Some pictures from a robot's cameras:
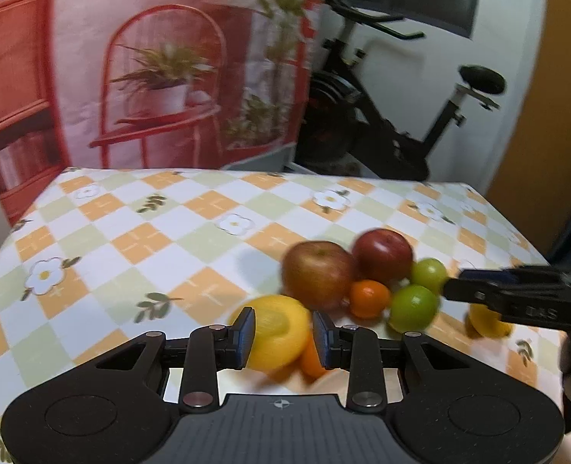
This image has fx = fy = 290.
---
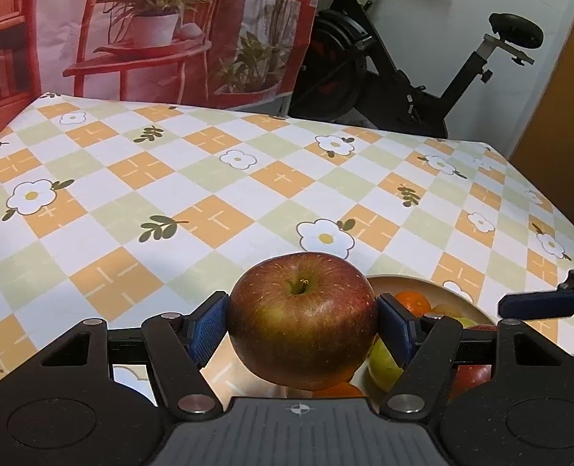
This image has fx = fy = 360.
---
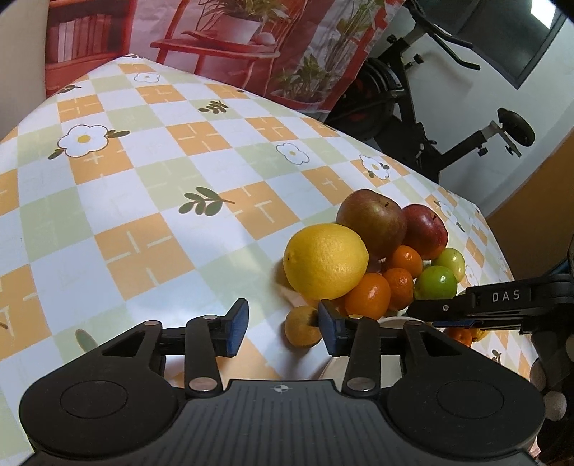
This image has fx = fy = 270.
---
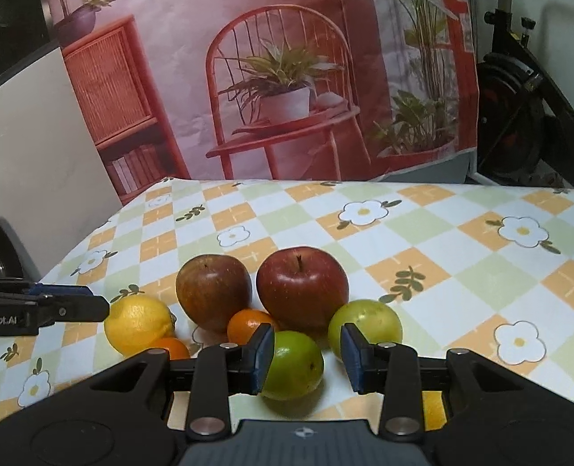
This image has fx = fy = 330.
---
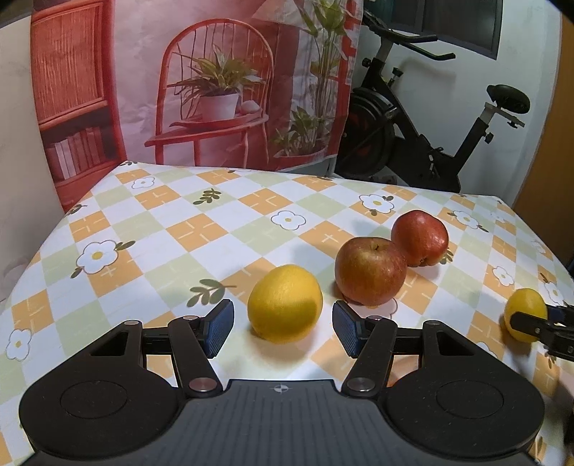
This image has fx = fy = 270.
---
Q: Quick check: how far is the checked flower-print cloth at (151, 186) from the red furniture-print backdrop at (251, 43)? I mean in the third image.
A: 73.7 centimetres
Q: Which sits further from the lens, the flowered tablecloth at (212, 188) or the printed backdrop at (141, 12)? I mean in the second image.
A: the printed backdrop
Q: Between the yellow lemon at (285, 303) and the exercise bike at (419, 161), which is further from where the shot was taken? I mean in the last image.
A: the exercise bike
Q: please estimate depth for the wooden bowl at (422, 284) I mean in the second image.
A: 27.9 centimetres
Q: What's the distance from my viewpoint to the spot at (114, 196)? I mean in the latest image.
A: 35.3 centimetres
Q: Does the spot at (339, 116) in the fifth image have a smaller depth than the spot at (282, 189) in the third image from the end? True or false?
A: false
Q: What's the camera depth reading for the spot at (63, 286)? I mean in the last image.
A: 21.4 centimetres
